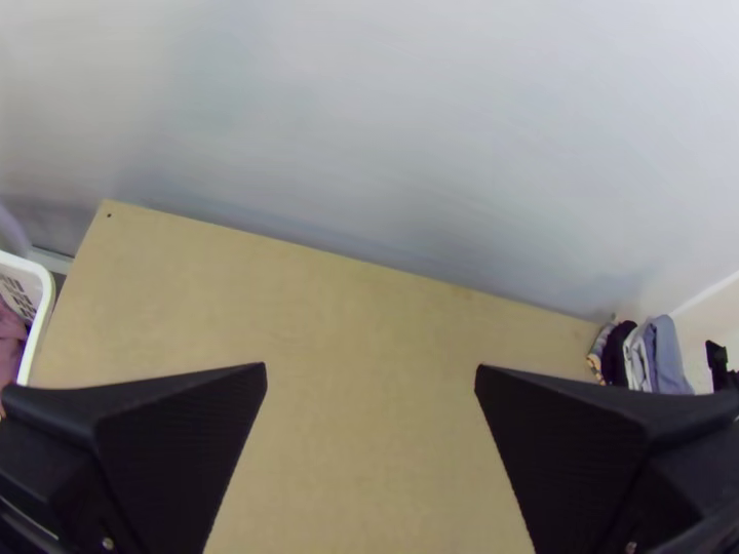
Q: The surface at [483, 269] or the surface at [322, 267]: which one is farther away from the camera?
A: the surface at [483, 269]
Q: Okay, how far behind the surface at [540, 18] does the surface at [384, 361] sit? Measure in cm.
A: 20.0 centimeters
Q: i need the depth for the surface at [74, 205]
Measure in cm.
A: 51.5 centimeters
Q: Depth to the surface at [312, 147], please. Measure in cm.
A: 46.0 centimeters
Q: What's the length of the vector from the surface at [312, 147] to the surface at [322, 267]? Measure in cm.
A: 17.2 centimeters
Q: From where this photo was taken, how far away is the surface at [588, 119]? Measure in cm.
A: 37.6 centimeters
